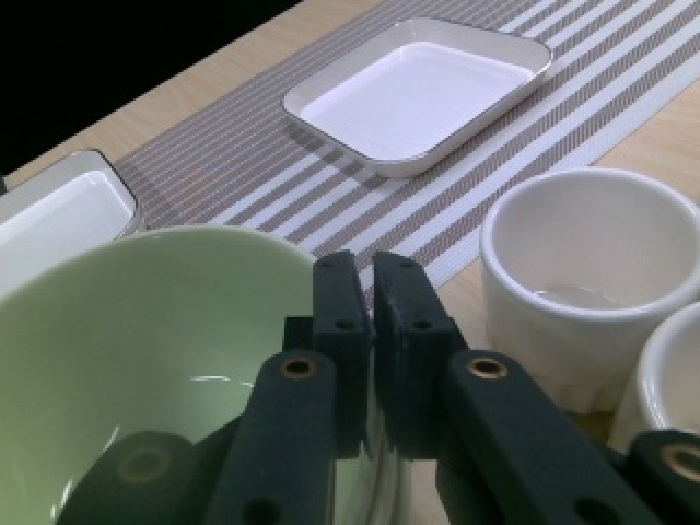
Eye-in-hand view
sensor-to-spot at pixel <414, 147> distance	31.0 centimetres.
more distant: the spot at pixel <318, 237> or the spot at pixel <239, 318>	The spot at pixel <318, 237>.
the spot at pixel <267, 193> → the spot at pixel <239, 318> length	16.2 centimetres.
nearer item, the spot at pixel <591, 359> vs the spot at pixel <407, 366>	The spot at pixel <407, 366>.
